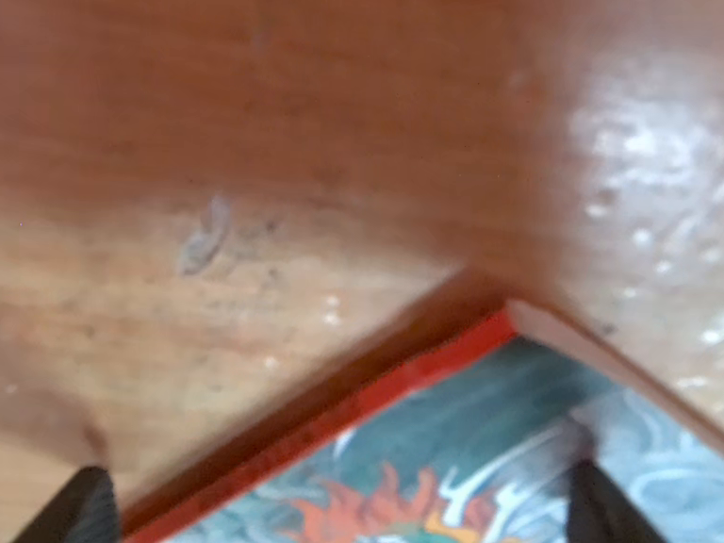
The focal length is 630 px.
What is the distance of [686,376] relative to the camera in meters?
0.093

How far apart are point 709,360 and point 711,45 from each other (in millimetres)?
48

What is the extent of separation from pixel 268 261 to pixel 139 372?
2.7 centimetres

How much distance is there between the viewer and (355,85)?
56 millimetres

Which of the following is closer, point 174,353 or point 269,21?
point 269,21

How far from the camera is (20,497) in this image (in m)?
0.112

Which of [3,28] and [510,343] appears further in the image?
[510,343]

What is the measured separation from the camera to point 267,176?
2.50 inches

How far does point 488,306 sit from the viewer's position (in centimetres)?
8.0

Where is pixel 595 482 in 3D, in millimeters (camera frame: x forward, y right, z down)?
(97, 32, 26)

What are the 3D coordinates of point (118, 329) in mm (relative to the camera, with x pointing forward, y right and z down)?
(81, -30, 6)

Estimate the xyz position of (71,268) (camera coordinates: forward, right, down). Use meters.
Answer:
(0.072, -0.033, -0.001)

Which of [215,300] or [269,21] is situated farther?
[215,300]

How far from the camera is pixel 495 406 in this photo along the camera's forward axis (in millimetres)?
92

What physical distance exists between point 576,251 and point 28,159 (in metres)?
0.059

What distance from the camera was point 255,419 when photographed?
97mm

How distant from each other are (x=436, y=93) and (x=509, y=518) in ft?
0.259

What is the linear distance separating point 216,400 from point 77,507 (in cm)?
2.1

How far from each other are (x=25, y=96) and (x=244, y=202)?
0.023 m

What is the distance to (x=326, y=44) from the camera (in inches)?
2.08

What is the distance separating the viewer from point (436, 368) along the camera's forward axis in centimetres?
8.6
